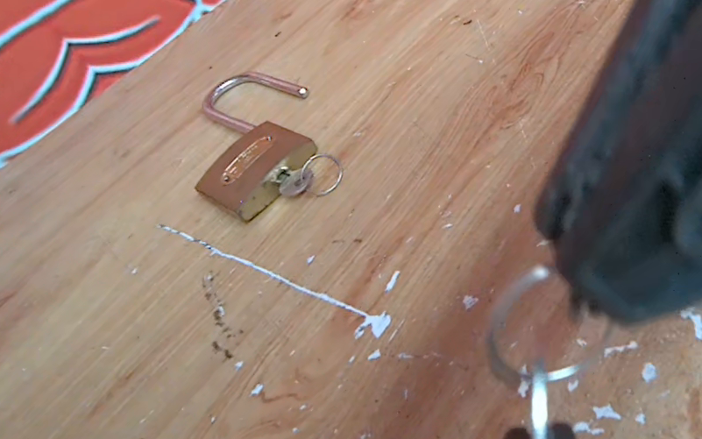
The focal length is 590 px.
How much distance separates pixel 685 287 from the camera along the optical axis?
63 mm

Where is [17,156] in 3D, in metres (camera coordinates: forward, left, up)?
(0.541, 0.236, 0.051)

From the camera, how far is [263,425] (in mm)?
292

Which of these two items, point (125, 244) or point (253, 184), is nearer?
point (253, 184)

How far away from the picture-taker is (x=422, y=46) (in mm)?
408

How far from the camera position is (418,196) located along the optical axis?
0.327 metres

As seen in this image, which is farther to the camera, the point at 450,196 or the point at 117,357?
the point at 117,357

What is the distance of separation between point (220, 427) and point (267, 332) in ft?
0.135

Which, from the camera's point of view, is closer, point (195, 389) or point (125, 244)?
point (195, 389)

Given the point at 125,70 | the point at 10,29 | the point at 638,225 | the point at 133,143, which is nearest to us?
the point at 638,225

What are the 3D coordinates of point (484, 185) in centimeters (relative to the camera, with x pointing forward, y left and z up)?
(30.9, -7.1, 1.6)

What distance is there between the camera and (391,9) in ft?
1.492

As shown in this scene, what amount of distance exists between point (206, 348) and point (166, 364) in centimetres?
2.0

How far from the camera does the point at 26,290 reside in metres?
0.428

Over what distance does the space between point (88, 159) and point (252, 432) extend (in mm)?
276

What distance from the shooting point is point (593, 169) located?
0.198ft

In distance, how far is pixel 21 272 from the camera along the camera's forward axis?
44.2cm

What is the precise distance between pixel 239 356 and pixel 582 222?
274mm

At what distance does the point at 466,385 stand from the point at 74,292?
0.250 m

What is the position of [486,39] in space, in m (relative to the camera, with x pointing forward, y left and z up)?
(0.380, -0.091, 0.113)

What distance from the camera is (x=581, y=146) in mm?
60

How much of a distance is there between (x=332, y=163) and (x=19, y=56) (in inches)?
11.93

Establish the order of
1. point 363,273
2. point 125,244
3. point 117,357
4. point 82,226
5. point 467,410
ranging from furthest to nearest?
point 82,226 → point 125,244 → point 117,357 → point 363,273 → point 467,410
